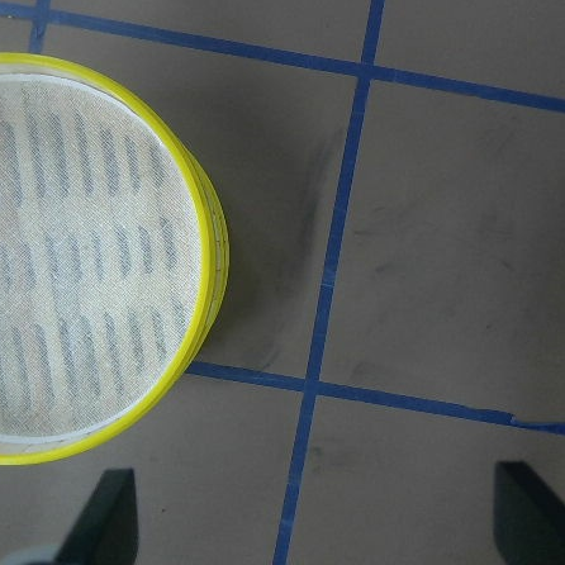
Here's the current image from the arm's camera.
Need the left-right offset of the yellow-rimmed steamer layers at (24, 262) wrt the fingertips. Around 15.4 centimetres left.
please estimate depth for the yellow-rimmed steamer layers at (24, 262) I'd estimate 34.3 centimetres.
How much up-down offset separates the yellow-rimmed steamer layers at (24, 262) from the TCP's approach line in the tool frame? Target offset 4.0 centimetres up.
